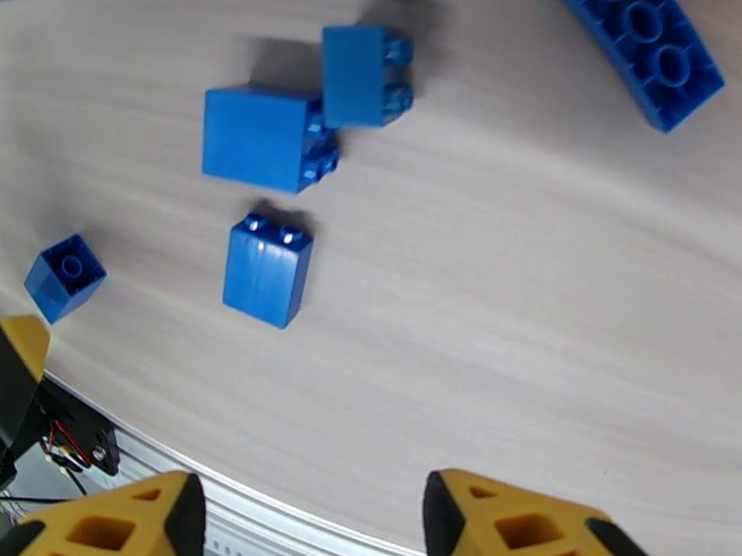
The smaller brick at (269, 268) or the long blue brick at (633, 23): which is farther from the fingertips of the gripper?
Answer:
The long blue brick
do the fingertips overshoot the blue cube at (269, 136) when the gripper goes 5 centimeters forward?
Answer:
No
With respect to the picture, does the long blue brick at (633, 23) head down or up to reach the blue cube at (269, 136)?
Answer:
Down
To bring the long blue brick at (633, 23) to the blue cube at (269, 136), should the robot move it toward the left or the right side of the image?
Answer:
Left
